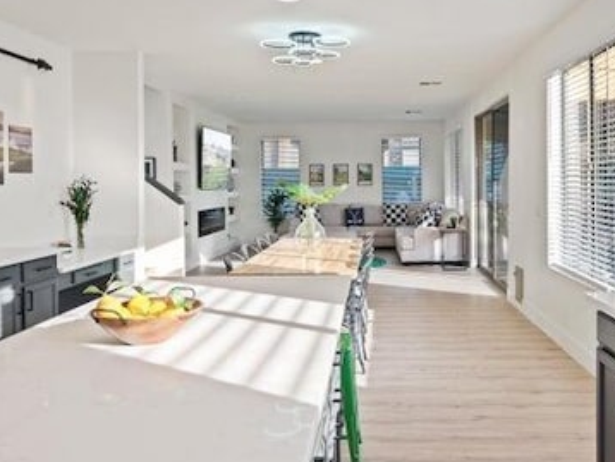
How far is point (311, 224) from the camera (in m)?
5.97
